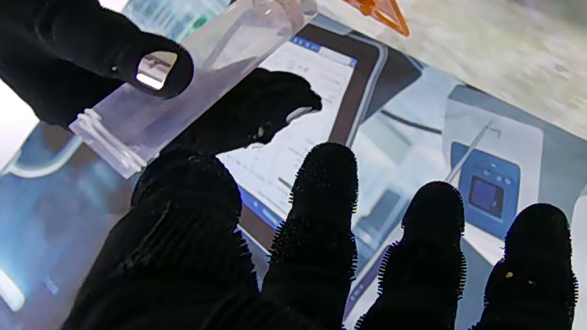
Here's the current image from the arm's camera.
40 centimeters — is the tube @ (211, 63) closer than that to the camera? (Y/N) Y.
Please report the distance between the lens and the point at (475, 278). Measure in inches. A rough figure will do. 22 inches.
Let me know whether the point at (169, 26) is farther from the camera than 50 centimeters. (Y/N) Y.
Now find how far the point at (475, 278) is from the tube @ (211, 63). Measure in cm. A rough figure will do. 48 centimeters.
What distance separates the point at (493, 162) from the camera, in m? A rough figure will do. 0.60 meters.
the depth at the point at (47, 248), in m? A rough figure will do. 1.01 meters.
